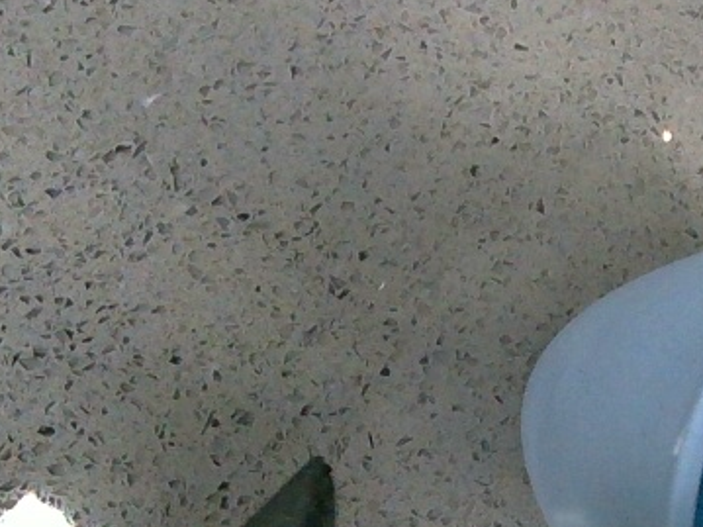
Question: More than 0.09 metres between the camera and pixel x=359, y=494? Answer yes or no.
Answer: Yes

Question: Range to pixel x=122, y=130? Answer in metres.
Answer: Close to 0.173 metres.

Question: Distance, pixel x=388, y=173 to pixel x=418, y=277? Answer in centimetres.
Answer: About 2.5 centimetres apart.

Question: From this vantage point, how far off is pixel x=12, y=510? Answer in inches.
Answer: Somewhere near 6.1 inches.

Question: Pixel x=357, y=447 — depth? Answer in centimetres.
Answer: 16.9 centimetres from the camera.

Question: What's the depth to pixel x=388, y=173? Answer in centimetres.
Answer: I'd estimate 18.1 centimetres.

